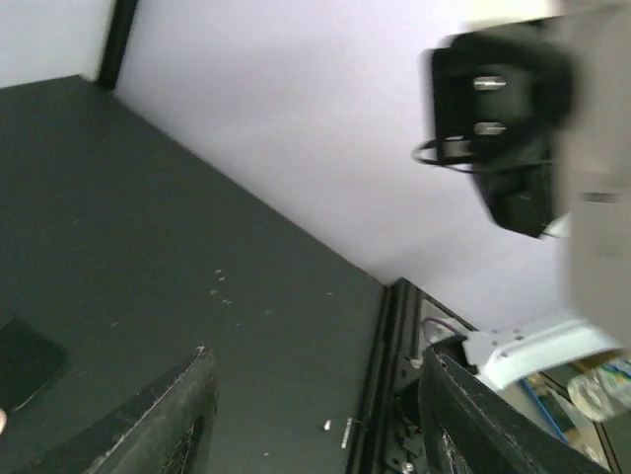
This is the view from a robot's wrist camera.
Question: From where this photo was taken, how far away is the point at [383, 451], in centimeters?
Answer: About 50.4 centimeters

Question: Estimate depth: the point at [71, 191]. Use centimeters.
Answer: About 52.8 centimeters

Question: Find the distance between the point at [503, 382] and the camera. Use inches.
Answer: About 18.1 inches

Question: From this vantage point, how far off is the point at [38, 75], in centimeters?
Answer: About 63.4 centimeters

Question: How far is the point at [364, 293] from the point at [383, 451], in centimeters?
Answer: About 28.6 centimeters

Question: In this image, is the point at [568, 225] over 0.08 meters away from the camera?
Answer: Yes

